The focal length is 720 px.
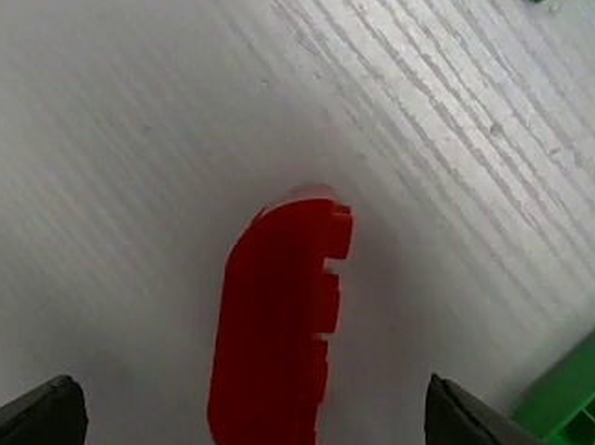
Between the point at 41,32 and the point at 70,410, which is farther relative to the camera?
the point at 41,32

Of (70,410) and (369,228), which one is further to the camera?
(369,228)

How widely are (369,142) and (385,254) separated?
0.026 metres

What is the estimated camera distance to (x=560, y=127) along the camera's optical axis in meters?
0.165

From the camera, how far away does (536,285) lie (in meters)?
0.170

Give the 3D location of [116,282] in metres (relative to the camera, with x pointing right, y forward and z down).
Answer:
(-0.044, 0.174, 0.015)

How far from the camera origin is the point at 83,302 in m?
0.176

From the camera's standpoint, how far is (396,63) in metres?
0.165

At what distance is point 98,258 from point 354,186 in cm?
6.4

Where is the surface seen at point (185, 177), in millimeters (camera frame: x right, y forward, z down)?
(-26, 170, -10)

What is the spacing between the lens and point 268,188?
17.0 centimetres

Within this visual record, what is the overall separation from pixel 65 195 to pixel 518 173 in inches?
4.15

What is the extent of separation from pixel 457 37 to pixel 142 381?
11.0 cm

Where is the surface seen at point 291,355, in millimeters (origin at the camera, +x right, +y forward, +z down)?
(-1, 143, 27)

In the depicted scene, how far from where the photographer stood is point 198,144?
16.9 cm

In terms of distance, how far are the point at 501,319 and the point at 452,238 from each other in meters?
0.023

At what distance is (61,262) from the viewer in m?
0.174

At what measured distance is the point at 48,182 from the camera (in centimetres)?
17.2

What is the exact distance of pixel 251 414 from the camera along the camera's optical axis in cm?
14.5

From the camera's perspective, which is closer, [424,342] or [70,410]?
[70,410]

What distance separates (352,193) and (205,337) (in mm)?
50
